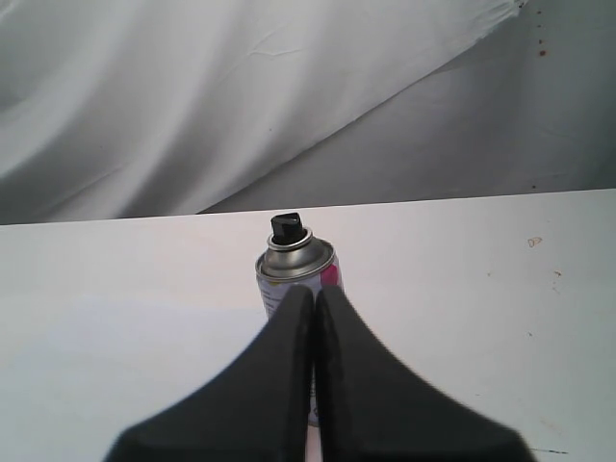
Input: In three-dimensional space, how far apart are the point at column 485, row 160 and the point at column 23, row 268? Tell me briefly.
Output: The point at column 485, row 160 and the point at column 23, row 268 are 845 mm apart.
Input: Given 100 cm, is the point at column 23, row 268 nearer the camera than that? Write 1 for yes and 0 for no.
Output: 1
